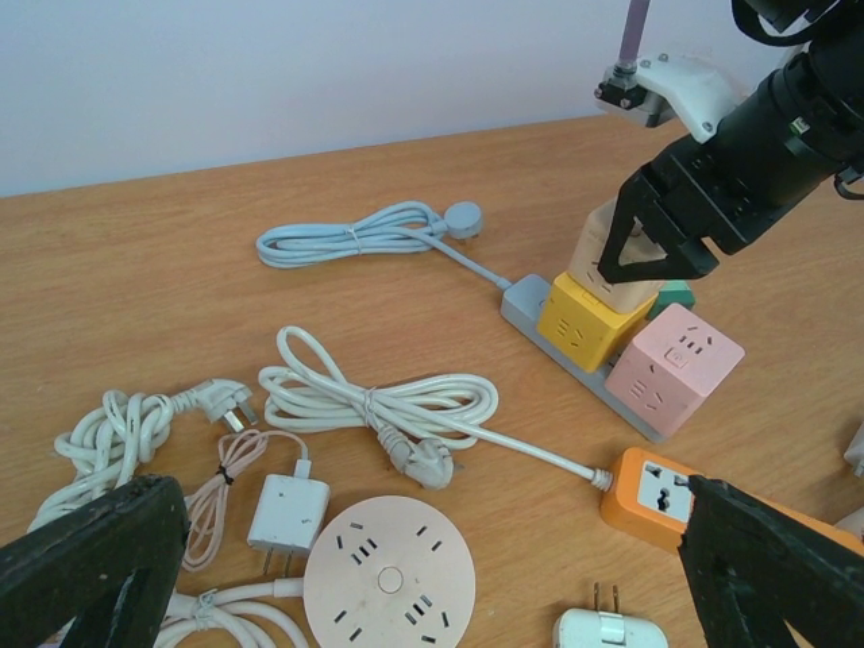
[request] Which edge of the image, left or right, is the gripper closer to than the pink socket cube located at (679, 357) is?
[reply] left
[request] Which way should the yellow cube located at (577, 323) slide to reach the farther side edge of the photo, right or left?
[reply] left
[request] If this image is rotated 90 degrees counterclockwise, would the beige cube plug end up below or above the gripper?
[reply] above
